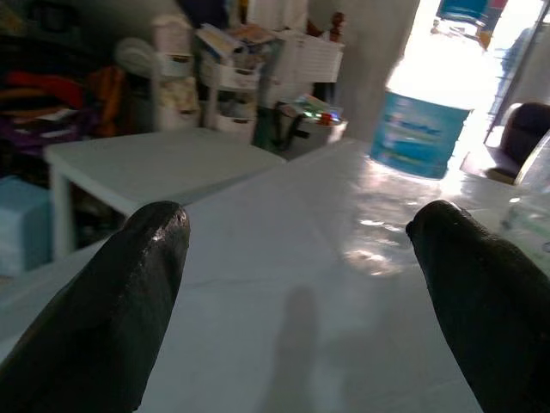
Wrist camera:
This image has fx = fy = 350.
Any idea how far point (352,277) is from point (125,277)? (Unit: m) Format: JSON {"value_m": 0.233}
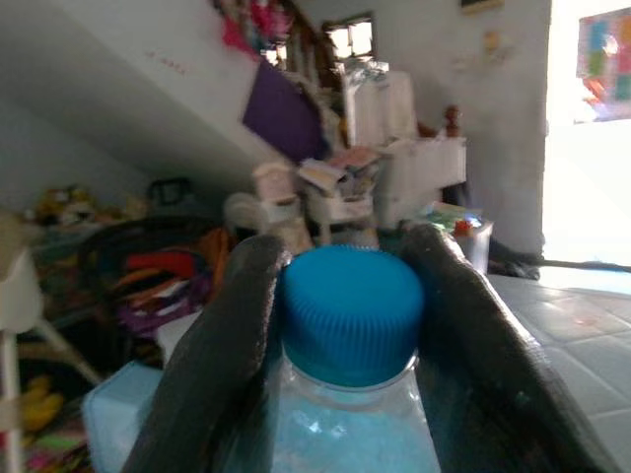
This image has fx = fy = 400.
Any idea how far point (264,265) is from point (420,278)? (Unit: m) Format: JSON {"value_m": 0.031}
